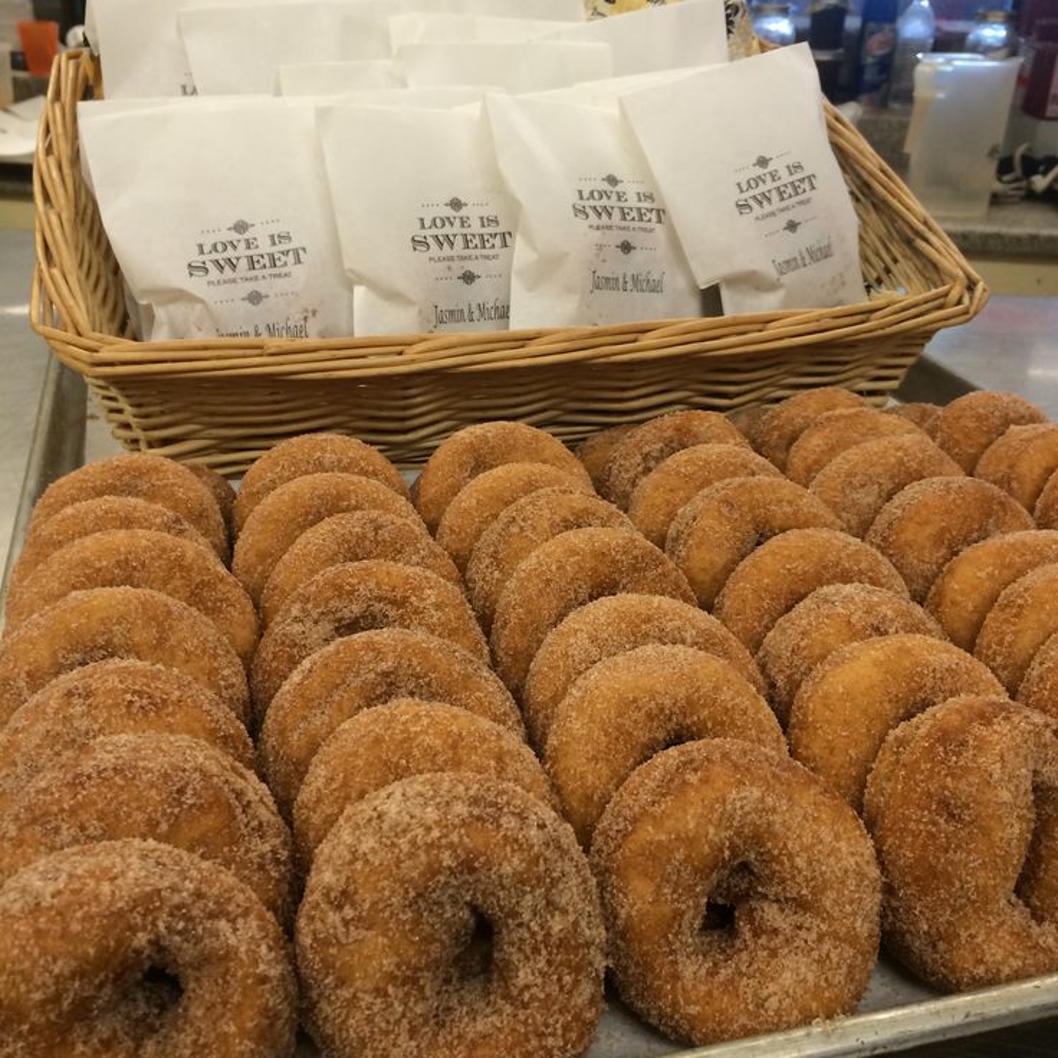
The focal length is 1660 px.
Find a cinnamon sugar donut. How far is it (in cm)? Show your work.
Location: (735, 894)
Endpoints: (660, 753), (804, 1024)
Apparent span = √((804 - 660)² + (1024 - 753)²) = 307 px
Actual span ≈ 8.6 cm
Distance from the camera = focal length · actual span / apparent span = 1660 · 8.6 / 307 = 46.5 cm
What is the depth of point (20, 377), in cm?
86.8
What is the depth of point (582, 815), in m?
0.49
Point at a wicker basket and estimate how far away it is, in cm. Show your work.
Location: (469, 368)
Endpoints: (52, 339), (979, 304)
Apparent span = √((979 - 52)² + (339 - 304)²) = 928 px
Actual span ≈ 39.5 cm
Distance from the camera = focal length · actual span / apparent span = 1660 · 39.5 / 928 = 70.7 cm
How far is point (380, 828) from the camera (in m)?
0.45
